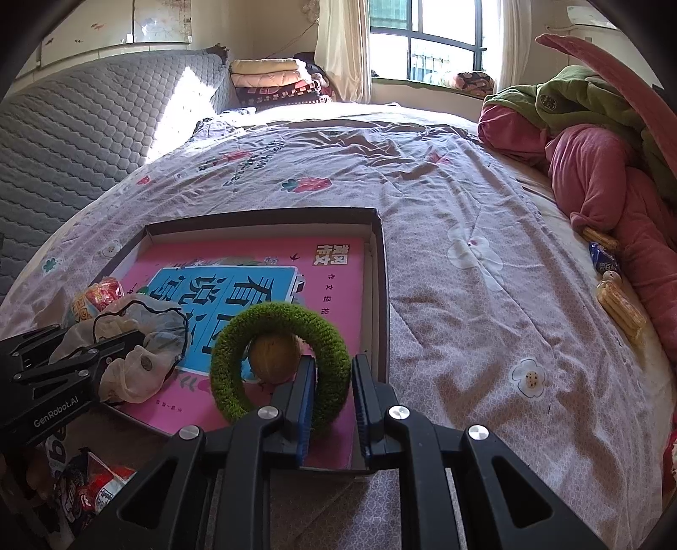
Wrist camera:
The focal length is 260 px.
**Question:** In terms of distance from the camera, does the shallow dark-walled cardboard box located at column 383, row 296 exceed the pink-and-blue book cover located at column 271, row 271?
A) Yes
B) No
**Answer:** B)

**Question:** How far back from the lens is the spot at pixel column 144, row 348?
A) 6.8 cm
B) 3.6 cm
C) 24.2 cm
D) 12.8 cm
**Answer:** D)

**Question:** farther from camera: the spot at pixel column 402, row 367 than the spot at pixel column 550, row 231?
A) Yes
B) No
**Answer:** B)

